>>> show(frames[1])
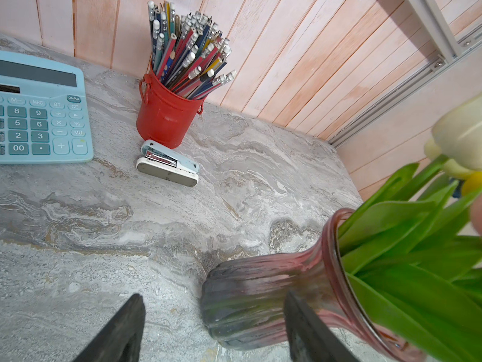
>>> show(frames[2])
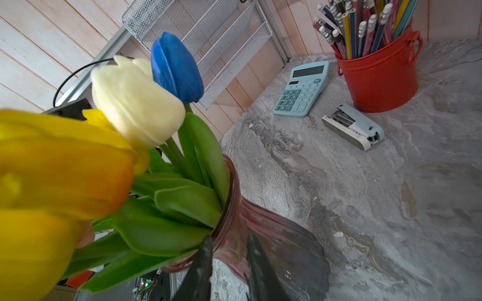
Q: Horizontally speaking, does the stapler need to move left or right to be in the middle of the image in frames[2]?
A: left
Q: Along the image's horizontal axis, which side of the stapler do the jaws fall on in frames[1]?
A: right
